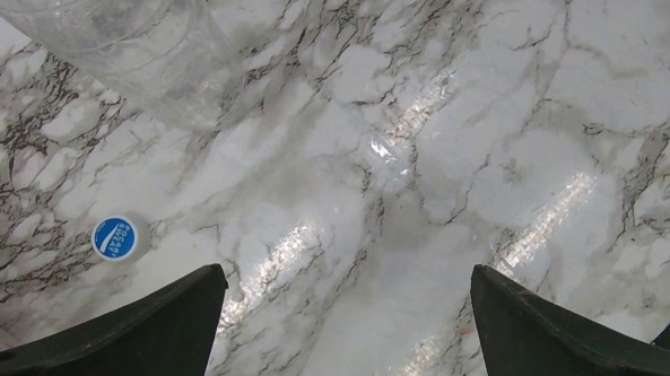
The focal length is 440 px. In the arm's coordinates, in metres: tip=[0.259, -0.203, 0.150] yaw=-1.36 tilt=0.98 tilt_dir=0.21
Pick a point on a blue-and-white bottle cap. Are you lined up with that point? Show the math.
Blue-and-white bottle cap: at (121, 234)
Going straight down, the gripper lands at: (354, 270)
Offset right in the image ≈ -0.141 m
Offset up in the image ≈ 0.023 m
Image right, in the arm's axes = (cos(yaw), sin(yaw)) = (cos(-1.36), sin(-1.36)) = (0.209, -0.978)
Image up, in the arm's axes = (-sin(yaw), cos(yaw)) = (0.978, 0.209)
Move = offset right × image right + offset up × image up = -0.141 × (0.209, -0.978) + 0.023 × (0.978, 0.209) = (-0.007, 0.143) m
Target = tip + move = (0.259, -0.203) + (-0.007, 0.143) = (0.252, -0.060) m
Length of the move = √((-0.007)² + 0.143²) = 0.143 m
Lined up (within 0.02 m)? 0.143 ≥ 0.02, so no
